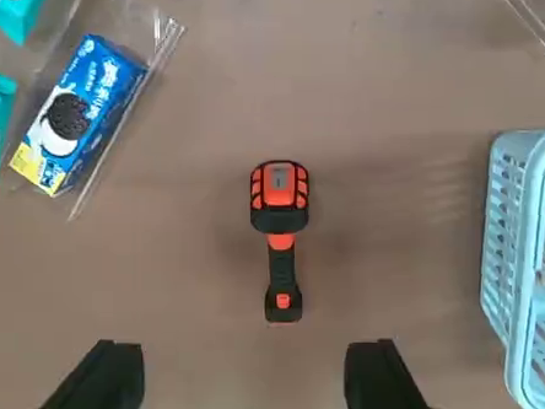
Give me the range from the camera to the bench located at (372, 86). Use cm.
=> About 58.1 cm.
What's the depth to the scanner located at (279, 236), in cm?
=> About 55.8 cm.
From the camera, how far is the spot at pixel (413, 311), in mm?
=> About 662 mm.
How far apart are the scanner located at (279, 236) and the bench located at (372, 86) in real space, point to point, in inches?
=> About 8.5 in.
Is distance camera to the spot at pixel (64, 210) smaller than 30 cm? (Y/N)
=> N.
